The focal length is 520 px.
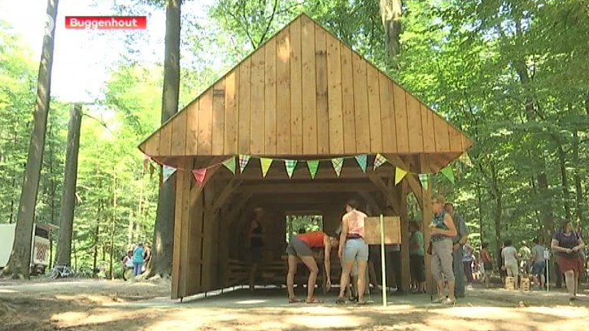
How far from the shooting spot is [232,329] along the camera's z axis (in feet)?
17.8

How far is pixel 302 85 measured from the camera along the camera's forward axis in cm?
875

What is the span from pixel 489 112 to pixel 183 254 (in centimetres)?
1175

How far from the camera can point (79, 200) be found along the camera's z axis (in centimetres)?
3263

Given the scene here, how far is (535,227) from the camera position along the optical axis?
23279 mm

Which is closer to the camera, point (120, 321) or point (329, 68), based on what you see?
point (120, 321)

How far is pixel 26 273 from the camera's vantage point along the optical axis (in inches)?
632

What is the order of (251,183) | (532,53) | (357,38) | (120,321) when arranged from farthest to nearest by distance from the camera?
(357,38), (251,183), (532,53), (120,321)

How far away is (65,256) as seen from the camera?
20794mm

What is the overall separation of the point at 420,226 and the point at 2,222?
103 ft

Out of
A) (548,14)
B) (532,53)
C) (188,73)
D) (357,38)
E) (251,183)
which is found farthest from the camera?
(188,73)

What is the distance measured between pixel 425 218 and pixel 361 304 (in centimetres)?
198

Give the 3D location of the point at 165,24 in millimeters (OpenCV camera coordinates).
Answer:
(-3657, -4009, 14942)

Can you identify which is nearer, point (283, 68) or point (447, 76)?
point (283, 68)

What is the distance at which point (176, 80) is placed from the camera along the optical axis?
1443cm

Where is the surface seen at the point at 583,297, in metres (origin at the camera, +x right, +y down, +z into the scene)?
(5.37, 2.46, 9.62)

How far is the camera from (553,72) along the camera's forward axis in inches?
344

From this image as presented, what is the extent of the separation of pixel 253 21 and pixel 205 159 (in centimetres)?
1437

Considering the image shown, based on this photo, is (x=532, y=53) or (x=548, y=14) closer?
(x=548, y=14)

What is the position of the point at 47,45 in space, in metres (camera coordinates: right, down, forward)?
(-8.06, -3.91, 17.23)

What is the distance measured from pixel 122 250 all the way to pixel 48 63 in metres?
20.6

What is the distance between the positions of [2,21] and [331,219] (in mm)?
18352

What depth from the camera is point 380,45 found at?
66.9 feet
